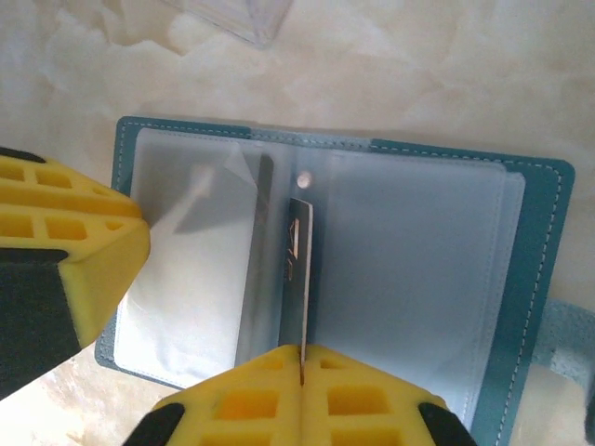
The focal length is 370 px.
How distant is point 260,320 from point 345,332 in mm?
30

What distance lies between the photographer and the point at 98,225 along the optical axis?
11.0cm

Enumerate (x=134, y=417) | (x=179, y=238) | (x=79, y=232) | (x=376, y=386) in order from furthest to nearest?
1. (x=134, y=417)
2. (x=179, y=238)
3. (x=79, y=232)
4. (x=376, y=386)

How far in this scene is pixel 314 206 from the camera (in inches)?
4.97

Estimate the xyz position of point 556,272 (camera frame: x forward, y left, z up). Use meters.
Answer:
(0.112, -0.080, -0.014)

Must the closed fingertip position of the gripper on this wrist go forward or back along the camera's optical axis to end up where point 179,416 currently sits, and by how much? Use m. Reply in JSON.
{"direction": "back", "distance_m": 0.034}

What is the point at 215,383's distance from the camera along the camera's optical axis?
0.071 meters

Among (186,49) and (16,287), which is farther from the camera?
(186,49)

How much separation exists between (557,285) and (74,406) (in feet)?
0.674

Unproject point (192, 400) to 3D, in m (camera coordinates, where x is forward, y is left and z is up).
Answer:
(0.064, 0.019, -0.031)

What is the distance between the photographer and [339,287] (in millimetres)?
124

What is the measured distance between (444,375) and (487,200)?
0.058 m

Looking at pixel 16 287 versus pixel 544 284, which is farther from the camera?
pixel 544 284

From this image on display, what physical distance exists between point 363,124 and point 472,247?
2.10 inches

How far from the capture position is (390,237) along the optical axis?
120 mm

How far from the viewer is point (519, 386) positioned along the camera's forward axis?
0.114 metres

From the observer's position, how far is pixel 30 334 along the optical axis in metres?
0.094

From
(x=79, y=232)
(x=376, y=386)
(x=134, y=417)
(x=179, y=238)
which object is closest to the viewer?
(x=376, y=386)

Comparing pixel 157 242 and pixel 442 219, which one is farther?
pixel 157 242

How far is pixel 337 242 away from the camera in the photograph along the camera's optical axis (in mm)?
125

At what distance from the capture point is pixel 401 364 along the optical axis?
120 mm

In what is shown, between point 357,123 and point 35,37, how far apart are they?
0.145m

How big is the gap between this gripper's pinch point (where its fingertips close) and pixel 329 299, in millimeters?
34

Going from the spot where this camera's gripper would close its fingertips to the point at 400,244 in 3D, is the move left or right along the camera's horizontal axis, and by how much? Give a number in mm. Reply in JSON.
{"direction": "right", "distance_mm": 33}

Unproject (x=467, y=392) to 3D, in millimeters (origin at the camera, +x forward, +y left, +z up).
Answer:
(115, -54, -53)

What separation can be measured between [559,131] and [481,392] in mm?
84

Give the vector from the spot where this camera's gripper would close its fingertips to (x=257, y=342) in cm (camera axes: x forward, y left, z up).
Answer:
(3.9, 1.5, -0.6)
